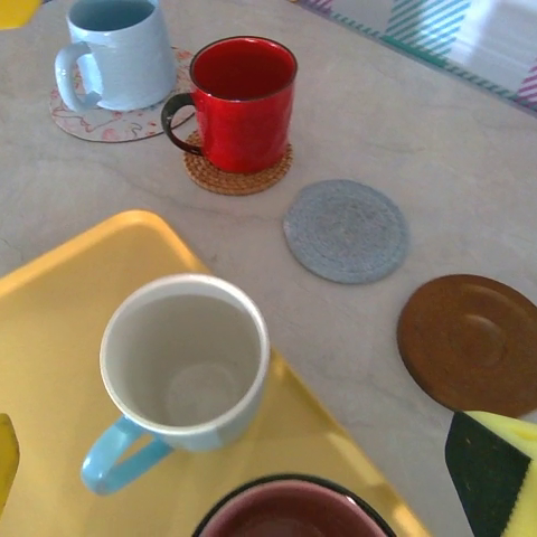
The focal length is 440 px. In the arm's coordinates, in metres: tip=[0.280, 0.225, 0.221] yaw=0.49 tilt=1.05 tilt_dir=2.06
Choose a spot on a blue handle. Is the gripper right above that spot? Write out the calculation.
Blue handle: at (104, 476)
Going straight down, the gripper lands at: (232, 493)
Offset right in the picture ≈ -0.059 m
Offset up in the picture ≈ 0.011 m
Picture right, in the arm's axes = (cos(yaw), sin(yaw)) = (cos(0.49), sin(0.49)) = (0.882, 0.471)
Picture up, in the arm's axes = (-sin(yaw), cos(yaw)) = (-0.471, 0.882)
Move = offset right · picture right + offset up · picture up = -0.059 · (0.882, 0.471) + 0.011 · (-0.471, 0.882) = (-0.057, -0.018) m
Goal = tip + move = (0.280, 0.225) + (-0.057, -0.018) = (0.223, 0.207) m
Distance to move = √((-0.057)² + (-0.018)²) = 0.060 m
Lined up (within 0.02 m)? 0.060 ≥ 0.02, so no
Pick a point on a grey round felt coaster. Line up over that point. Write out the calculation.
Grey round felt coaster: at (346, 229)
Going straight down, the gripper lands at: (232, 493)
Offset right in the picture ≈ 0.097 m
Offset up in the picture ≈ 0.214 m
Picture right, in the arm's axes = (cos(yaw), sin(yaw)) = (cos(0.49), sin(0.49)) = (0.882, 0.471)
Picture up, in the arm's axes = (-sin(yaw), cos(yaw)) = (-0.471, 0.882)
Move = offset right · picture right + offset up · picture up = 0.097 · (0.882, 0.471) + 0.214 · (-0.471, 0.882) = (-0.015, 0.234) m
Goal = tip + move = (0.280, 0.225) + (-0.015, 0.234) = (0.265, 0.459) m
Distance to move = √((-0.015)² + 0.234²) = 0.234 m
Lined up to begin with (within 0.02 m)? 0.234 ≥ 0.02, so no
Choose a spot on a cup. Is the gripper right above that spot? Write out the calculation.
Cup: at (242, 75)
Going straight down, the gripper lands at: (232, 493)
Offset right in the picture ≈ 0.012 m
Offset up in the picture ≈ 0.352 m
Picture right, in the arm's axes = (cos(yaw), sin(yaw)) = (cos(0.49), sin(0.49)) = (0.882, 0.471)
Picture up, in the arm's axes = (-sin(yaw), cos(yaw)) = (-0.471, 0.882)
Move = offset right · picture right + offset up · picture up = 0.012 · (0.882, 0.471) + 0.352 · (-0.471, 0.882) = (-0.155, 0.316) m
Goal = tip + move = (0.280, 0.225) + (-0.155, 0.316) = (0.125, 0.541) m
Distance to move = √((-0.155)² + 0.316²) = 0.352 m
Lined up (within 0.02 m)? 0.352 ≥ 0.02, so no
